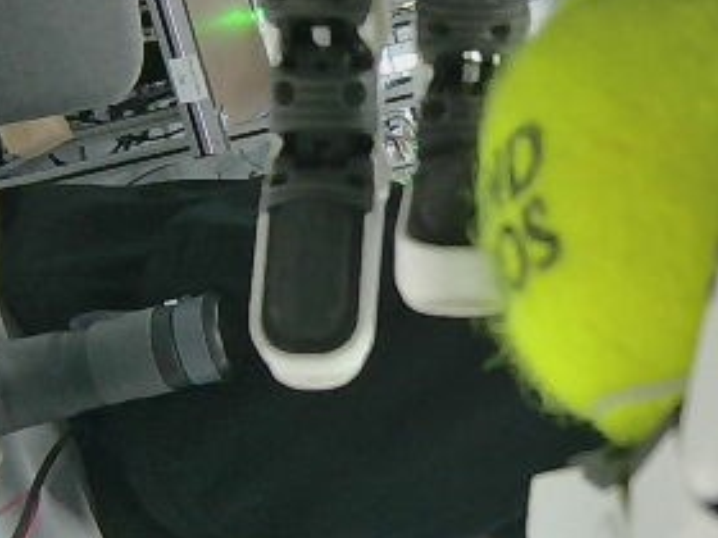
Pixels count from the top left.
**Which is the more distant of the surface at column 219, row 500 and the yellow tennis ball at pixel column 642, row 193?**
The surface at column 219, row 500

